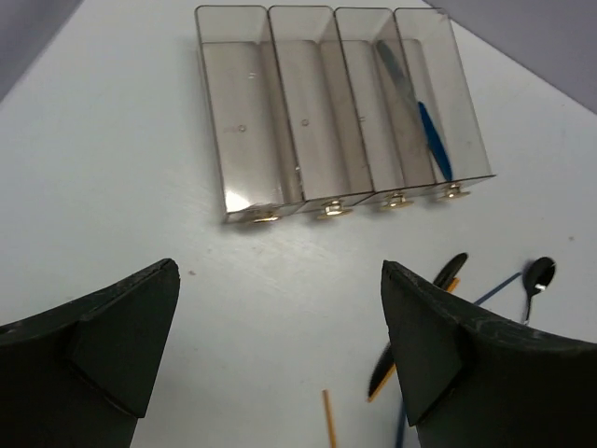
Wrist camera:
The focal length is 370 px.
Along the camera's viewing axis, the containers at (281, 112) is 44.3 cm out.
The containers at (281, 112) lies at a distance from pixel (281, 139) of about 3.4 cm.
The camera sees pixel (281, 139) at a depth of 44.0 cm.
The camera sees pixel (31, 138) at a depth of 38.0 cm.
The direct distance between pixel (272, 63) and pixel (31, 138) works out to 28.3 cm.
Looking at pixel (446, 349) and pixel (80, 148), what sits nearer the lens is pixel (446, 349).
